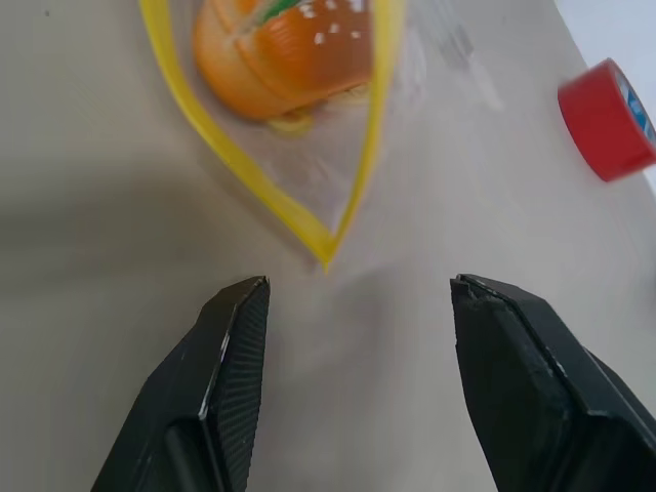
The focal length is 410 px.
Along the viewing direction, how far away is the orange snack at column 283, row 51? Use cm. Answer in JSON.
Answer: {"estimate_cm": 10.1}
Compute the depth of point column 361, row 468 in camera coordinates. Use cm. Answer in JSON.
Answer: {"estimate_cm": 10.6}
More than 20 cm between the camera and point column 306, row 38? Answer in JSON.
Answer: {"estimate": false}
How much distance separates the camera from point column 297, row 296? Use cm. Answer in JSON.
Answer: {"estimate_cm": 11.4}
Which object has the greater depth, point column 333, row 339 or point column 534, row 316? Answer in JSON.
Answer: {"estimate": "point column 333, row 339"}
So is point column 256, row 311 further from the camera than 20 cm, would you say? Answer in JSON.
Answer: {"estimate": false}
